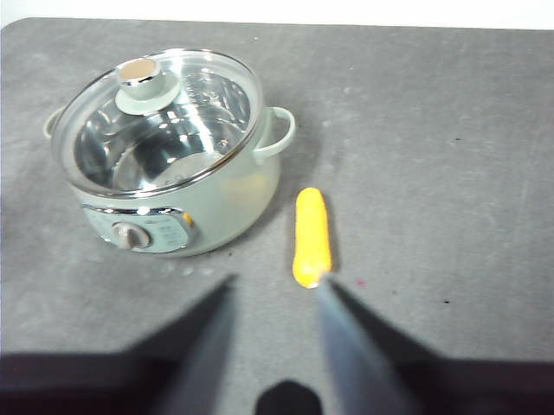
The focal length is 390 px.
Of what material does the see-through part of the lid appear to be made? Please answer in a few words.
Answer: Clear glass
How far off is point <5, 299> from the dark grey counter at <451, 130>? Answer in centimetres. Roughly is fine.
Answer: 61 centimeters.
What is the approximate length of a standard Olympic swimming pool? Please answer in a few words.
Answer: About 50 metres
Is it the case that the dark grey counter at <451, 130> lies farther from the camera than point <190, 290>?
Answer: Yes.
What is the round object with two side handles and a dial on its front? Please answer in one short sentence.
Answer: It is an electric cooking pot.
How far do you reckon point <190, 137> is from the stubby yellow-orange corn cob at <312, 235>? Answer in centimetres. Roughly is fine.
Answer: 22 centimeters.
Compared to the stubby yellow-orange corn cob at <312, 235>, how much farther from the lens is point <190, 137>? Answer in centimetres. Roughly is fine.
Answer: 9 centimeters.
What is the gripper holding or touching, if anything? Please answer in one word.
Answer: Nothing
